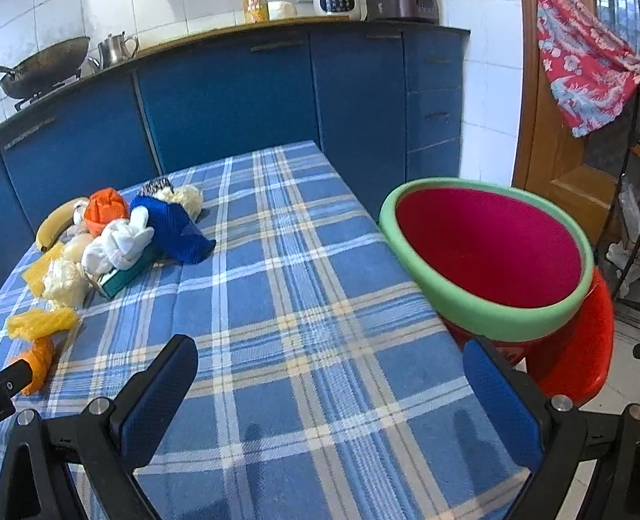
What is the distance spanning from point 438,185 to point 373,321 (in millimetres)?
260

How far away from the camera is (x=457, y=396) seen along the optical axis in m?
0.149

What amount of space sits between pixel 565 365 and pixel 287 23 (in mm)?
894

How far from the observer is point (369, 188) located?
3.612 feet

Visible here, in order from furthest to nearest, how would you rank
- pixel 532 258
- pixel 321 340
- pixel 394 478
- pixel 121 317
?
pixel 532 258 > pixel 121 317 > pixel 321 340 > pixel 394 478

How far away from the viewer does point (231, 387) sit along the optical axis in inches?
6.80

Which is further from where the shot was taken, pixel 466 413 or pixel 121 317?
pixel 121 317

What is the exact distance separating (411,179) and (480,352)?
1.216 metres

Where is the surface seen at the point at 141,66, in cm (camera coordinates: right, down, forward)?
(-40.5, -42.5, 51.9)

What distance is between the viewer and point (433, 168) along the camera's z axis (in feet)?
4.132

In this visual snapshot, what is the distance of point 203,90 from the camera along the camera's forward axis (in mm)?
632

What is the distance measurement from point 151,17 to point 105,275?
3.699 ft

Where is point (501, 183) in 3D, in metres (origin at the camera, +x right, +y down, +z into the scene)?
(0.825, -0.343, 1.226)

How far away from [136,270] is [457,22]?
1455 millimetres

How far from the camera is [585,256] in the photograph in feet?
0.800

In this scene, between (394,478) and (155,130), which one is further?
(155,130)

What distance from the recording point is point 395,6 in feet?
3.119

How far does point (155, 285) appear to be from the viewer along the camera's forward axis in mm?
259

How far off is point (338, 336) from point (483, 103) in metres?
1.347

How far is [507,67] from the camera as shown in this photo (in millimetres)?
912

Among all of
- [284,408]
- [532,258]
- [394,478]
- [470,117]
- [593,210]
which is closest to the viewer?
[394,478]

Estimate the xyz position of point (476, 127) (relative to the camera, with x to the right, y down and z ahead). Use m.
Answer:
(0.700, -0.590, 1.192)

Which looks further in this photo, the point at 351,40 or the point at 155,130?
the point at 351,40
